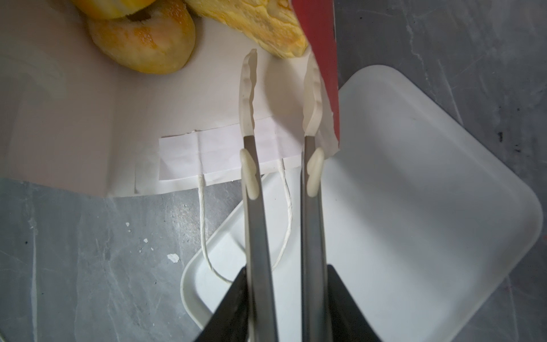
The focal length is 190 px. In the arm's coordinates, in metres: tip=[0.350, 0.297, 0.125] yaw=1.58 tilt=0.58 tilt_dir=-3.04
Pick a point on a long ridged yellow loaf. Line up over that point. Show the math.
Long ridged yellow loaf: at (251, 20)
Spot straight below the gripper: (284, 274)
Gap right in the image ≈ -0.029 m
Gap up in the image ≈ 0.171 m
Image right, in the arm's axes = (cos(yaw), sin(yaw)) = (cos(1.58), sin(1.58)) = (-0.009, 1.000)
Image up, in the arm's axes = (-sin(yaw), cos(yaw)) = (-1.000, -0.009)
Move = gap right × image right + gap up × image up = -0.029 × (-0.009, 1.000) + 0.171 × (-1.000, -0.009) = (-0.171, -0.031) m
Target = tip + move = (0.350, 0.297) + (-0.171, -0.031) = (0.179, 0.266) m
Length of the move = √((-0.171)² + (-0.031)²) = 0.174 m
Lined up already (within 0.02 m)? 0.174 ≥ 0.02, so no
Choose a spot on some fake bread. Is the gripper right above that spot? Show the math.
Fake bread: at (142, 41)
Spot straight below the gripper: (284, 274)
Gap right in the image ≈ -0.124 m
Gap up in the image ≈ 0.157 m
Image right, in the arm's axes = (cos(yaw), sin(yaw)) = (cos(1.58), sin(1.58)) = (-0.009, 1.000)
Image up, in the arm's axes = (-sin(yaw), cos(yaw)) = (-1.000, -0.009)
Move = gap right × image right + gap up × image up = -0.124 × (-0.009, 1.000) + 0.157 × (-1.000, -0.009) = (-0.156, -0.125) m
Target = tip + move = (0.350, 0.297) + (-0.156, -0.125) = (0.194, 0.172) m
Length of the move = √((-0.156)² + (-0.125)²) = 0.200 m
Lined up (within 0.02 m)? 0.200 ≥ 0.02, so no
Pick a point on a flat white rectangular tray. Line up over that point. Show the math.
Flat white rectangular tray: at (414, 192)
Spot straight below the gripper: (284, 274)
Gap right in the image ≈ 0.126 m
Gap up in the image ≈ 0.035 m
Image right, in the arm's axes = (cos(yaw), sin(yaw)) = (cos(1.58), sin(1.58)) = (-0.009, 1.000)
Image up, in the arm's axes = (-sin(yaw), cos(yaw)) = (-1.000, -0.009)
Move = gap right × image right + gap up × image up = 0.126 × (-0.009, 1.000) + 0.035 × (-1.000, -0.009) = (-0.036, 0.126) m
Target = tip + move = (0.350, 0.297) + (-0.036, 0.126) = (0.314, 0.423) m
Length of the move = √((-0.036)² + 0.126²) = 0.131 m
Lined up already (within 0.02 m)? 0.131 ≥ 0.02, so no
